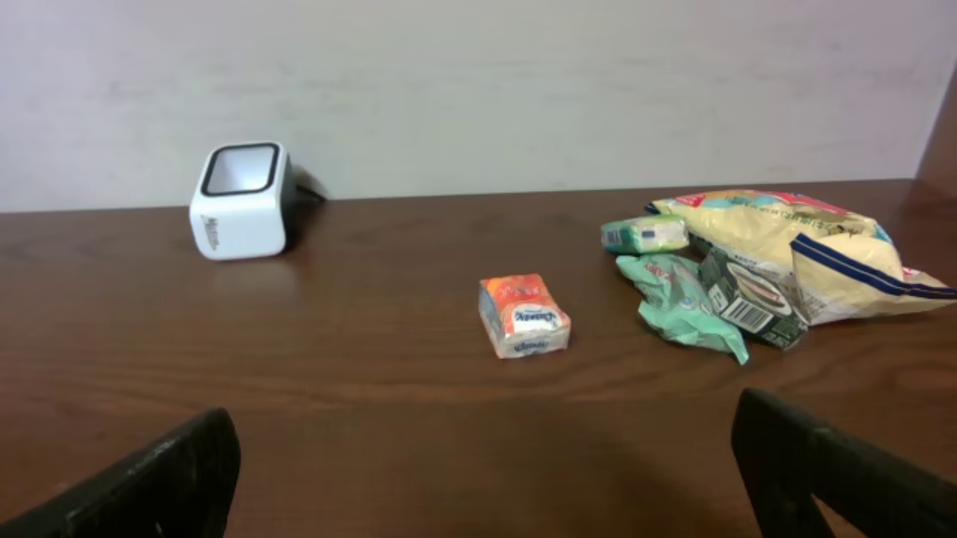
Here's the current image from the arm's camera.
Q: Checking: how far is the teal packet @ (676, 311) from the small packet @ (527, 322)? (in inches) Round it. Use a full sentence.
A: The direct distance between the teal packet @ (676, 311) and the small packet @ (527, 322) works out to 5 inches.
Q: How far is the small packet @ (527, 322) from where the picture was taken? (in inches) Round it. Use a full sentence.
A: From where the picture was taken, the small packet @ (527, 322) is about 14 inches away.
